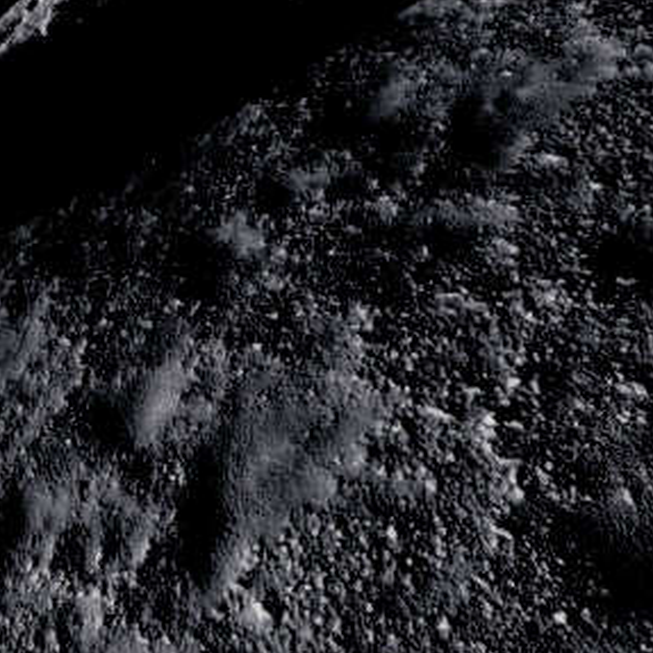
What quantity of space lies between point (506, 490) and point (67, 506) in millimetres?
3316

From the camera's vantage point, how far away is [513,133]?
666 centimetres

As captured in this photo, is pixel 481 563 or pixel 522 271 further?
pixel 522 271

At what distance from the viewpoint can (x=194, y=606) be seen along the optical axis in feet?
13.7

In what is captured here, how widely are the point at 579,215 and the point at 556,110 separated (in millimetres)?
1502

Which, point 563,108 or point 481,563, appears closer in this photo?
point 481,563

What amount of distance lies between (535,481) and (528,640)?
2.93 ft

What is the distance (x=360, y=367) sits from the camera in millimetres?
5186

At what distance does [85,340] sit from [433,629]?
4.70 m

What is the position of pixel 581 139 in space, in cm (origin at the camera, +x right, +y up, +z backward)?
(185, 135, -618)

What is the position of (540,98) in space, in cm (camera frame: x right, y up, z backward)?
(172, 185, -689)

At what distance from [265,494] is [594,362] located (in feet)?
6.78

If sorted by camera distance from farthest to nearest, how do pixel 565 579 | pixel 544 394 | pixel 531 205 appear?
pixel 531 205 → pixel 544 394 → pixel 565 579

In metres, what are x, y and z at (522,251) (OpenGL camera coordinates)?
(1.29, 0.47, -5.45)

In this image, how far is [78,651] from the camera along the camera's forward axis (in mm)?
4256

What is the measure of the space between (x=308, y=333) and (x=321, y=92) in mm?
4359

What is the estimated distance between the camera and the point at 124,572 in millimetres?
4611

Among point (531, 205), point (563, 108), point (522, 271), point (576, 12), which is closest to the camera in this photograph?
point (522, 271)

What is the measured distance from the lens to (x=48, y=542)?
16.9ft

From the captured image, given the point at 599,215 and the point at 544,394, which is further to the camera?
the point at 599,215

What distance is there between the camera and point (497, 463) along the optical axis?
4166mm

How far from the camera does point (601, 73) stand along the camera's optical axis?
677cm

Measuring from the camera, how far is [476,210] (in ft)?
19.8
